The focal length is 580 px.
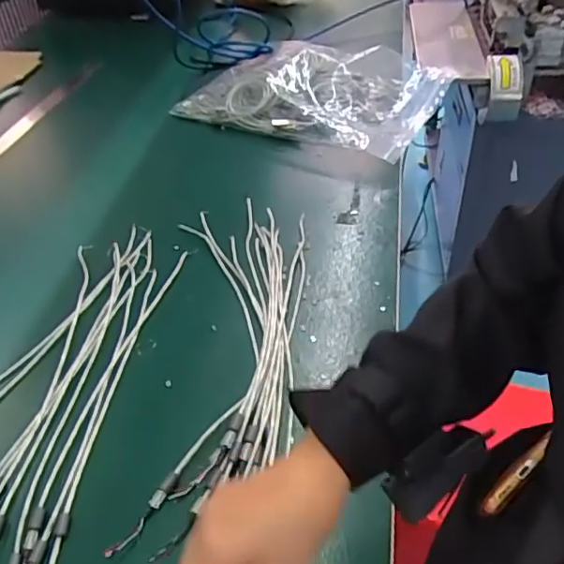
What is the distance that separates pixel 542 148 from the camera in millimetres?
1329

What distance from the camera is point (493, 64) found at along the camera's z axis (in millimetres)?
1207

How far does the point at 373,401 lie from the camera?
1.184 ft

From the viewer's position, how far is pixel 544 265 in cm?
34.8

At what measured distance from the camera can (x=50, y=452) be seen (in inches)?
22.78

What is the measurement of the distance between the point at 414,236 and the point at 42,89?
4.123 feet

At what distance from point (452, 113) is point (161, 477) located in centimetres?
146.5

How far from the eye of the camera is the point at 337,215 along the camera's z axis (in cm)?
87.0

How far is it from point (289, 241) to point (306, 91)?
0.930 ft

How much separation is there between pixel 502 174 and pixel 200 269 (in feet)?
3.24

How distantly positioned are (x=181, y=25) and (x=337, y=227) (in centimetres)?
62.3

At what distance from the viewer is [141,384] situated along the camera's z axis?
64.8 cm

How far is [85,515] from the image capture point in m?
0.53

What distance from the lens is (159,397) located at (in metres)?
0.64

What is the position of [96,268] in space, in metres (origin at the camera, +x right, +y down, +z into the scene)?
(-0.255, -0.019, 0.793)

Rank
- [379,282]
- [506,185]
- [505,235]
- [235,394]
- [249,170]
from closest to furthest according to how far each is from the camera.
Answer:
[505,235]
[235,394]
[379,282]
[249,170]
[506,185]

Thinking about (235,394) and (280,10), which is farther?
(280,10)

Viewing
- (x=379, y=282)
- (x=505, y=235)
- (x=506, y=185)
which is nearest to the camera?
(x=505, y=235)

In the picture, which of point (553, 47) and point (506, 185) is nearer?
point (553, 47)

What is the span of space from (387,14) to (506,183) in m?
0.51

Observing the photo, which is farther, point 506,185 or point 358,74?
point 506,185

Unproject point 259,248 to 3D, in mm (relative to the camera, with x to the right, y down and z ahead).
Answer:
(-32, -47, 813)

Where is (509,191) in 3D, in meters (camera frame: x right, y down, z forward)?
(0.566, -0.225, 1.443)
